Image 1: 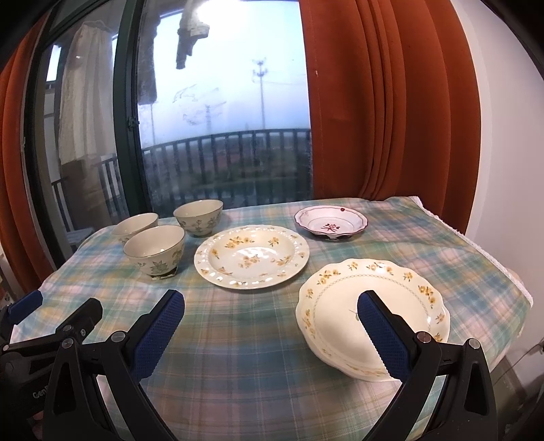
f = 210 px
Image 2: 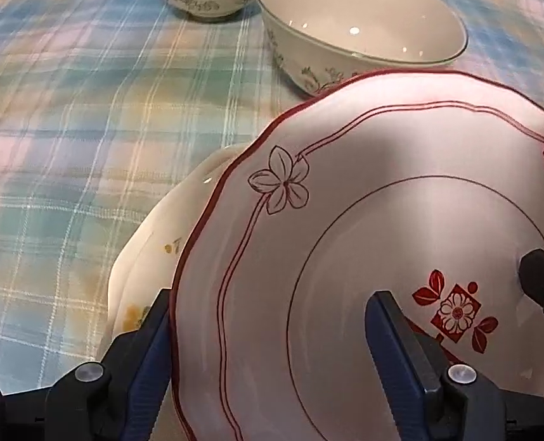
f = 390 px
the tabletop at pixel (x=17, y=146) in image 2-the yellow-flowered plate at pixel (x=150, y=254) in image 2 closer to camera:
The yellow-flowered plate
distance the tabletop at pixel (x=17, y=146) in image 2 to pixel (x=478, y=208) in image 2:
25.3 cm
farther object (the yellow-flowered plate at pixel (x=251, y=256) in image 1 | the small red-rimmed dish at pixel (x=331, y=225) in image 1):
The small red-rimmed dish
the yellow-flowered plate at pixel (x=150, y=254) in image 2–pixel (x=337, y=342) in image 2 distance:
7.3 cm
